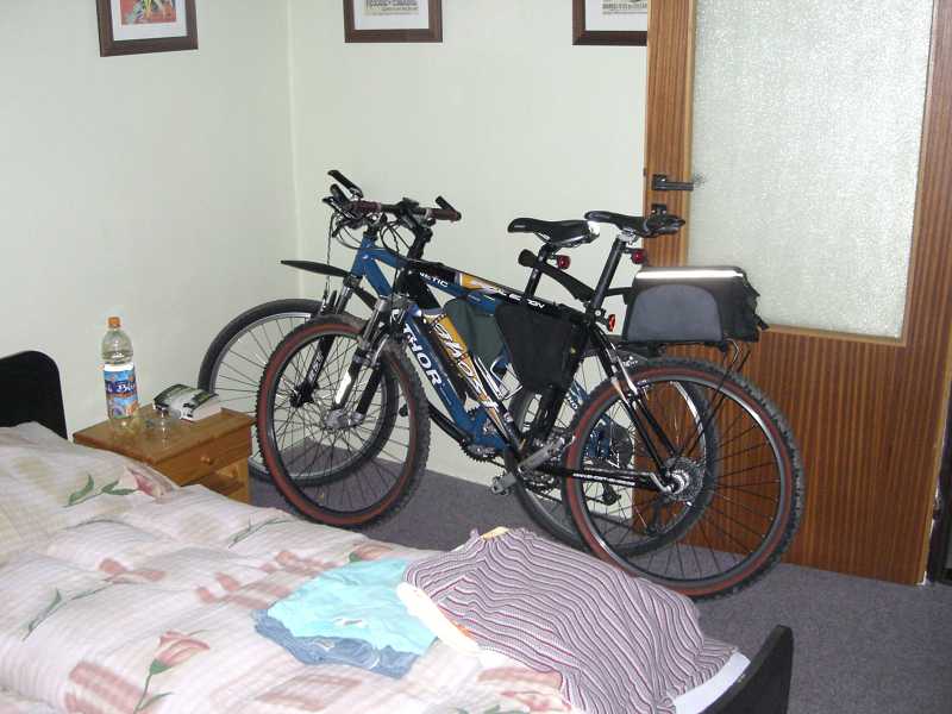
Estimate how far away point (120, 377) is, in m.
2.855
